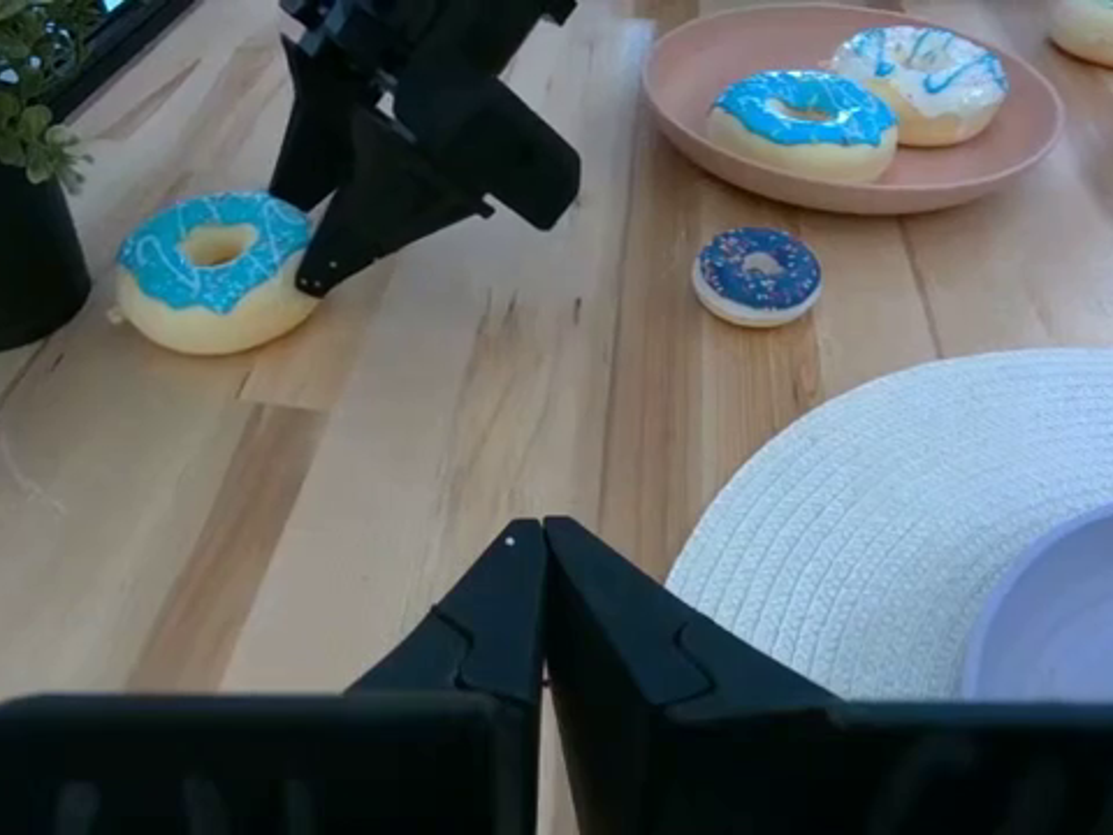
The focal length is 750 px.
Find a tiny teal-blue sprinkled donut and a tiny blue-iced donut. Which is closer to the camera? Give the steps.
Tiny teal-blue sprinkled donut: pixel (186, 286), depth ≈ 27.7 cm
Tiny blue-iced donut: pixel (801, 119), depth ≈ 32.5 cm
Comparison: 27.7 < 32.5
Answer: tiny teal-blue sprinkled donut
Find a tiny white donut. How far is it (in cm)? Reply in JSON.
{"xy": [924, 68], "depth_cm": 35.2}
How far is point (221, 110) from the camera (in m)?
0.424
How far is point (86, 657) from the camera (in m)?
0.212
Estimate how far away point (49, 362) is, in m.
0.293
